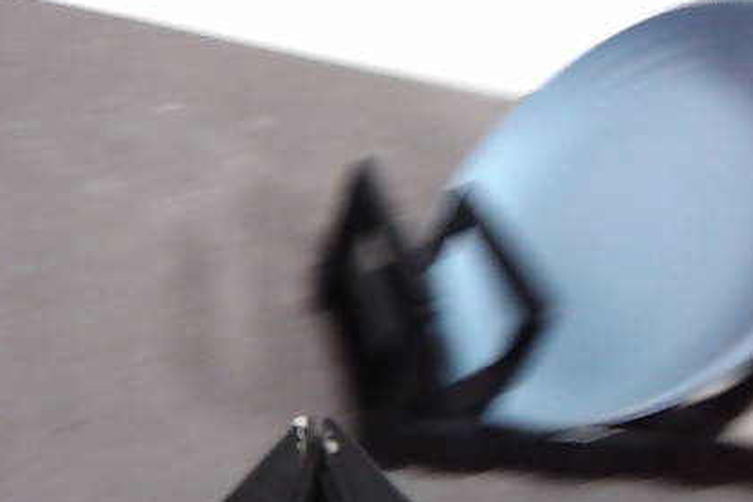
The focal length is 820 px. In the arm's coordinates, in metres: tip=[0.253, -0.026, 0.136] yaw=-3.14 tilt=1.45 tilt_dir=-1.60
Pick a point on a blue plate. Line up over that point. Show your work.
Blue plate: at (672, 188)
Where the gripper would land: below the picture
Gap right in the picture ≈ 0.162 m
Gap up in the picture ≈ 0.233 m
Picture right, in the arm's axes = (cos(yaw), sin(yaw)) = (cos(-3.14), sin(-3.14)) = (-1.000, -0.002)
Picture up, in the arm's axes = (-sin(yaw), cos(yaw)) = (0.002, -1.000)
Move = gap right * picture right + gap up * picture up = 0.162 * (-1.000, -0.002) + 0.233 * (0.002, -1.000) = (-0.162, -0.233) m
Target = tip + move = (0.253, -0.026) + (-0.162, -0.233) = (0.091, -0.259) m
Length of the move = sqrt((-0.162)^2 + (-0.233)^2) = 0.284 m
Lined up already (within 0.02 m)? 0.284 >= 0.02, so no
